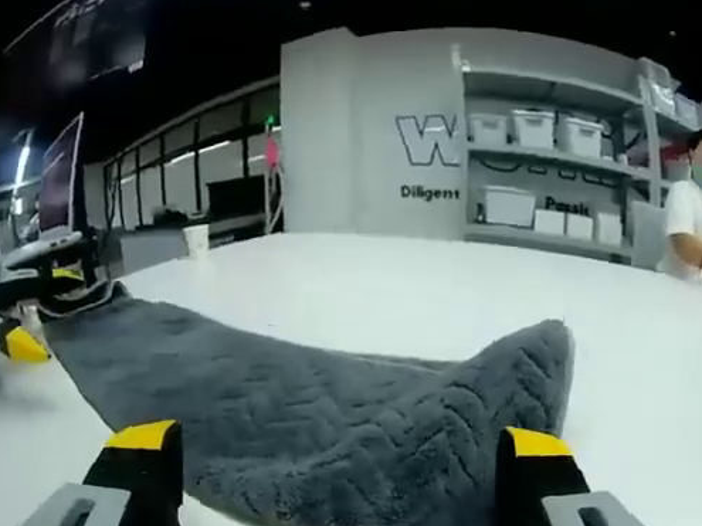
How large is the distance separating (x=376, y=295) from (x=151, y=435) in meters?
0.366

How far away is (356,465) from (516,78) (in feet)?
7.668

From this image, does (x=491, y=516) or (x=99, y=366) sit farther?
(x=99, y=366)

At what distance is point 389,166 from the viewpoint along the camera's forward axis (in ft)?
8.493

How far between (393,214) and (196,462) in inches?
104.08

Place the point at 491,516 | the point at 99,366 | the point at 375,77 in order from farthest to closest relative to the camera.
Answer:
the point at 375,77 > the point at 99,366 > the point at 491,516

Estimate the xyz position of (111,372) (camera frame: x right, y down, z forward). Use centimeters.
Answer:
(-22.2, 9.6, 19.9)

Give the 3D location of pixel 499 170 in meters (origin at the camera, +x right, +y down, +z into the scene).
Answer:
(1.251, -0.796, 2.232)

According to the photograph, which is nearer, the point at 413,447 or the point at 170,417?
the point at 413,447

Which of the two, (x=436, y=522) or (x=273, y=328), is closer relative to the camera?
(x=436, y=522)

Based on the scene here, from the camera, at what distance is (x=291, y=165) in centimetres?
271.2

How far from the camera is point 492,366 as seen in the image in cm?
14.4

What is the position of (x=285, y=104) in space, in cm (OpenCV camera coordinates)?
(-60.0, -156.4, 259.2)

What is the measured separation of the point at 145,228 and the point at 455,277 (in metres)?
2.586

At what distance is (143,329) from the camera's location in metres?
0.290

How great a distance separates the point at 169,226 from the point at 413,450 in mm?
2643

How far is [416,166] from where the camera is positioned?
251.2 centimetres

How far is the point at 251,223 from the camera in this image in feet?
8.779

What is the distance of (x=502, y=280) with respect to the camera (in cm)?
50.1

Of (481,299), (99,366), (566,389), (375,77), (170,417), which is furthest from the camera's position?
(375,77)

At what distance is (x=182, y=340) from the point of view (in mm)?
271

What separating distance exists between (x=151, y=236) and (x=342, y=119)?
192.1 centimetres

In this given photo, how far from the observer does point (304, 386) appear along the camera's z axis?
20.8 centimetres
